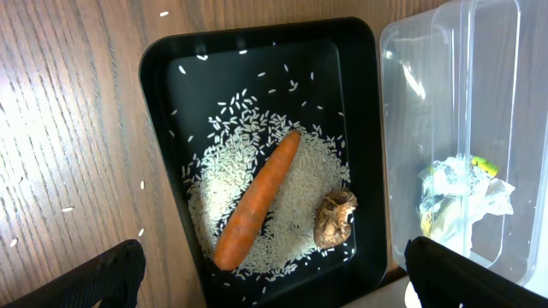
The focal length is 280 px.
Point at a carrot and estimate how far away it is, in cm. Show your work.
Position in the image: (242, 228)
Opposite edges: (222, 268), (286, 135)
Size in pixels = sqrt((286 - 222)**2 + (268 - 135)**2) = 148 px
Actual size ~ 12.8 cm
Depth = focal length * actual size / size in pixels = 280 * 12.8 / 148 = 24.2 cm
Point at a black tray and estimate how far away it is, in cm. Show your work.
Position in the image: (326, 47)
Opposite edges: (169, 180), (381, 158)
Size in pixels = sqrt((381 - 169)**2 + (180 - 158)**2) = 213 px
Actual size ~ 19.0 cm
Depth = focal length * actual size / size in pixels = 280 * 19.0 / 213 = 25.0 cm
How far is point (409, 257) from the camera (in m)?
0.094
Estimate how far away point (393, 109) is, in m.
0.305
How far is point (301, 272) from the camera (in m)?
0.300
